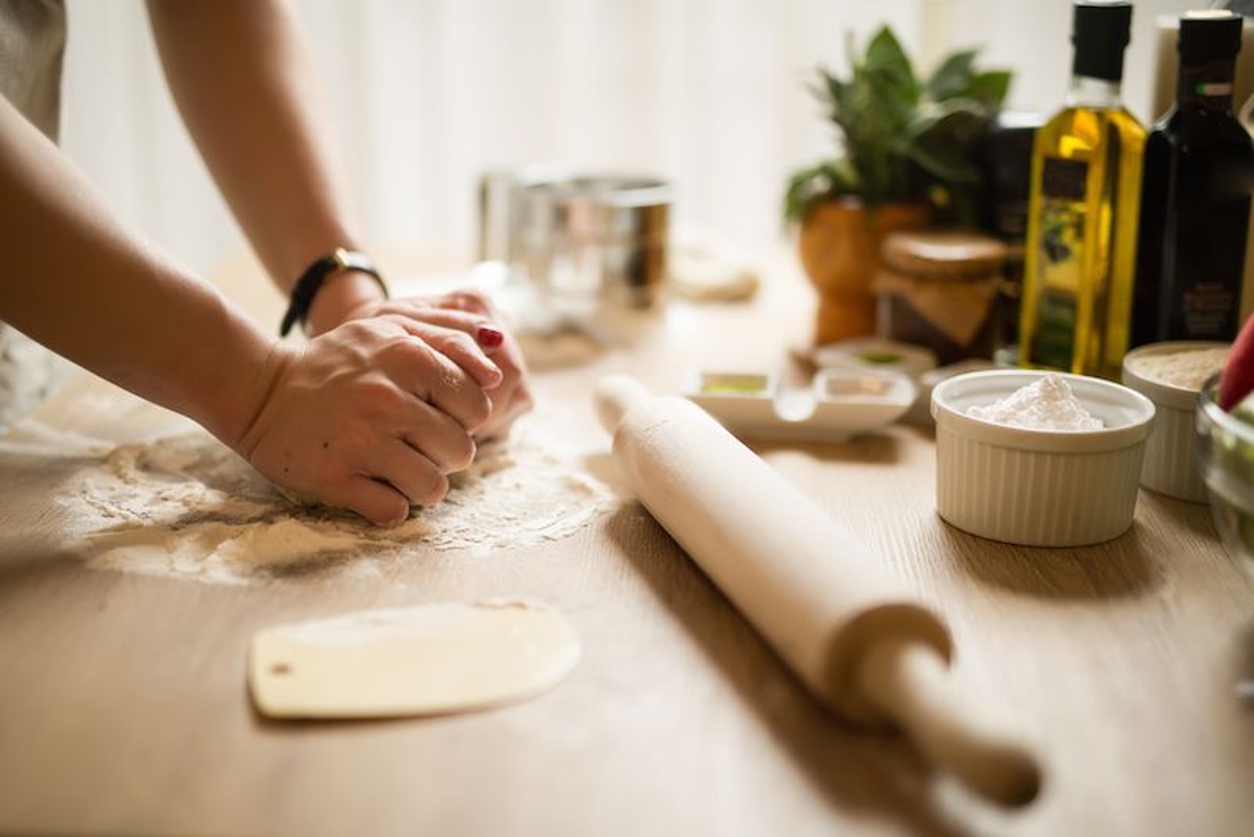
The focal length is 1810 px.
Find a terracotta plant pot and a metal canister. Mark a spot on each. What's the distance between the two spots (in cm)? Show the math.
Terracotta plant pot: pixel (850, 260), depth ≈ 107.1 cm
Metal canister: pixel (579, 234), depth ≈ 110.3 cm
Gap across the image ≈ 16.2 cm
Depth gap = 110.3 - 107.1 = 3.2 cm
Distance = √(gap across the image² + depth gap²) = √(16.2² + 3.2²) = 16.5 cm
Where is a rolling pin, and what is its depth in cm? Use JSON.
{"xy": [808, 586], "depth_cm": 69.5}
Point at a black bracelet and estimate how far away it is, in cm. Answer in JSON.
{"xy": [318, 279], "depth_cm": 95.3}
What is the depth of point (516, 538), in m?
0.81
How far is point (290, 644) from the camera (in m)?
0.72
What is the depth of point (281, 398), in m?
0.82
